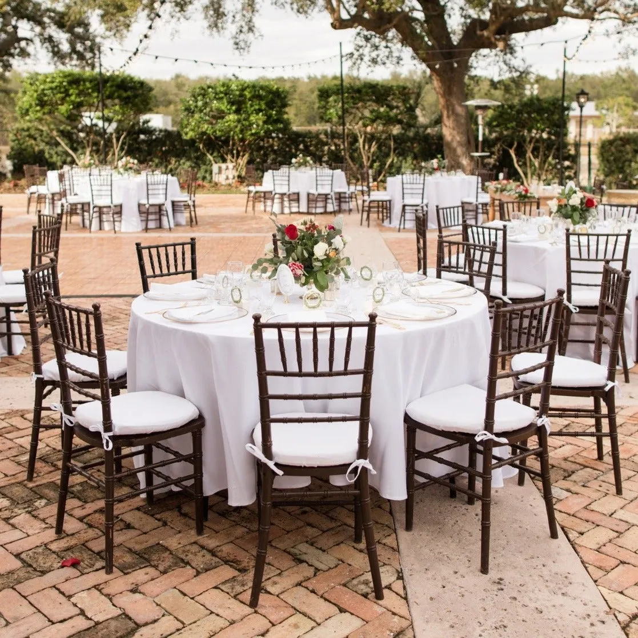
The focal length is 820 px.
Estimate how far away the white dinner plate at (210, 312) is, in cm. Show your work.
Endpoints: (163, 316), (247, 312)
True size ≈ 37.5 cm
Apparent size = √((247 - 163)² + (316 - 312)²) = 84 px
Depth = focal length × true size / apparent size = 820 × 37.5 / 84 = 366.1 cm
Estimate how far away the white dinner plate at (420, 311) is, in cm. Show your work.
Endpoints: (374, 310), (455, 310)
True size ≈ 35.5 cm
Apparent size = 455 - 374 = 81 px
Depth = focal length × true size / apparent size = 820 × 35.5 / 81 = 359.4 cm
